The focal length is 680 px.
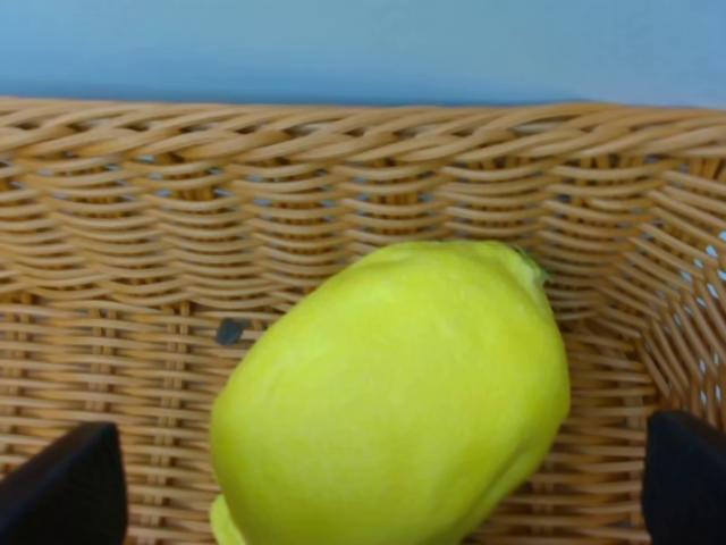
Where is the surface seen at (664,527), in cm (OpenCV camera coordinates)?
(4.9, 4.1, 11.2)

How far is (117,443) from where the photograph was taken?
11.8 centimetres

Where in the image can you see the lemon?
(391,399)

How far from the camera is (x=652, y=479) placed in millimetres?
116

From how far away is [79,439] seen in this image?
0.353 feet

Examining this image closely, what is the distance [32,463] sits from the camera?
0.100 m

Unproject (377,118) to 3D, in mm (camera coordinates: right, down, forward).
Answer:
(4, -44, 191)

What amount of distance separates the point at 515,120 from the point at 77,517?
0.144 metres

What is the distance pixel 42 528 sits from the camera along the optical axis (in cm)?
9.3

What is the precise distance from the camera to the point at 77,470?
10.2 centimetres

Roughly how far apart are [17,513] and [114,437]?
0.091ft

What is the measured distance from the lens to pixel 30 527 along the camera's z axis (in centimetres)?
9.0

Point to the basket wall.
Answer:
(171,227)

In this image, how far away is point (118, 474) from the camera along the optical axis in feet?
0.386
